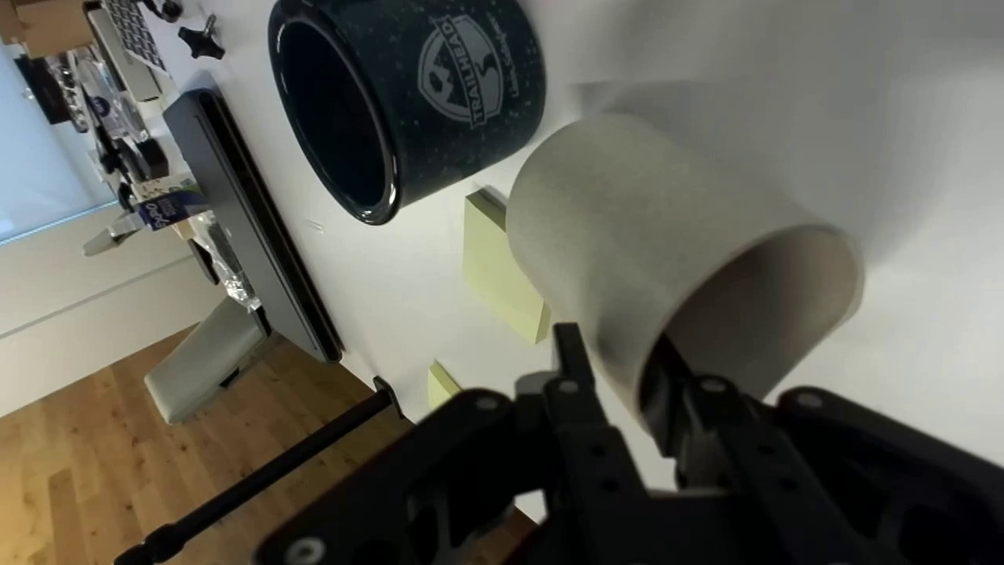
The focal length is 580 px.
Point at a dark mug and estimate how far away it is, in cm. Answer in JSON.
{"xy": [416, 101], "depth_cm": 23.4}
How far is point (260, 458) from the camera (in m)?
2.582
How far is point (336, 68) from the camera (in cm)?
27.4
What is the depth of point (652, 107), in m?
0.234
